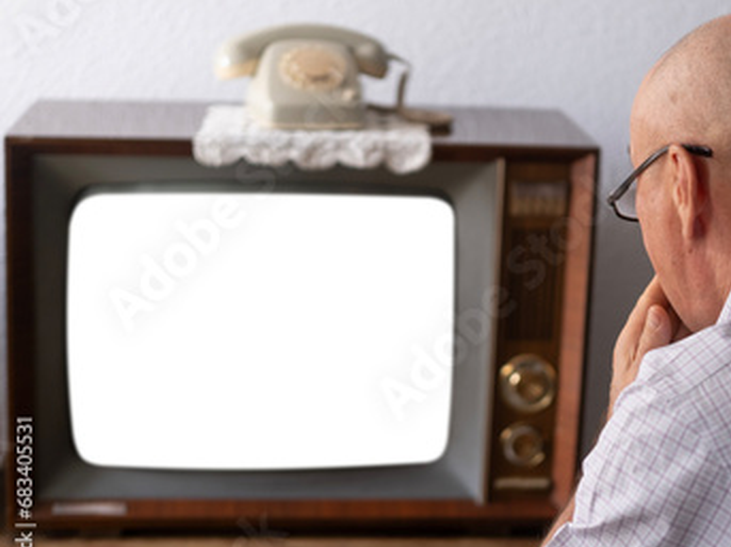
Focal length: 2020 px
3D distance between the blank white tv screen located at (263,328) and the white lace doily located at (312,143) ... 0.8 feet.
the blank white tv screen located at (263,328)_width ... 1.5 feet.
